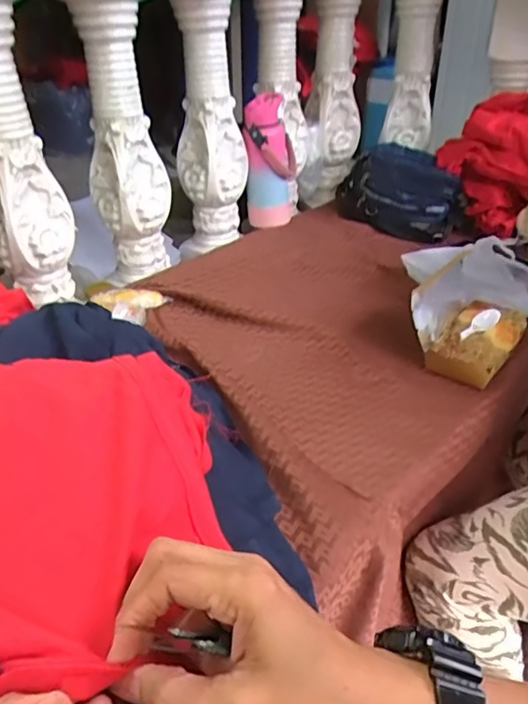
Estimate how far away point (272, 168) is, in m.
1.151
